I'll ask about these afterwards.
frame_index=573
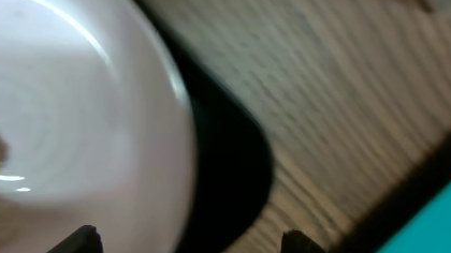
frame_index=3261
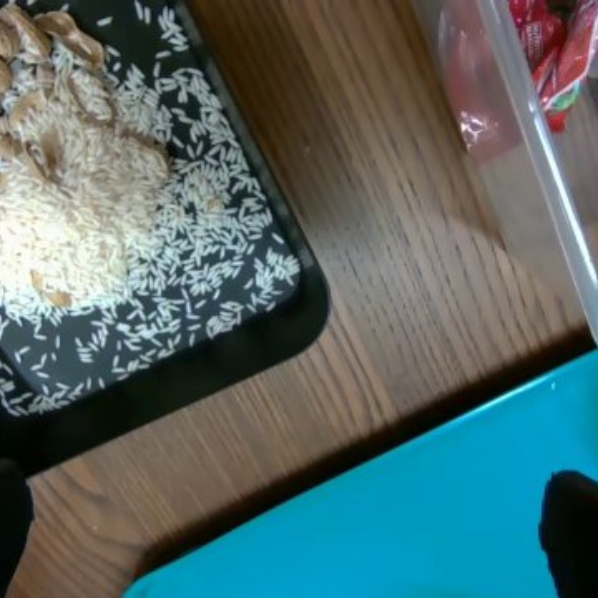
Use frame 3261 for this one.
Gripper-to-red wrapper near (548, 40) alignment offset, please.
right: 100 millimeters, then up: 71 millimeters
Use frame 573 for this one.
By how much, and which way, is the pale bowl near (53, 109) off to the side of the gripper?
left: 48 millimeters
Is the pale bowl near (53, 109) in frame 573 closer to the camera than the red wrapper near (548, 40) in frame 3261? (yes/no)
yes
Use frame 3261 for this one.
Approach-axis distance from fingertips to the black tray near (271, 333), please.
~152 millimeters
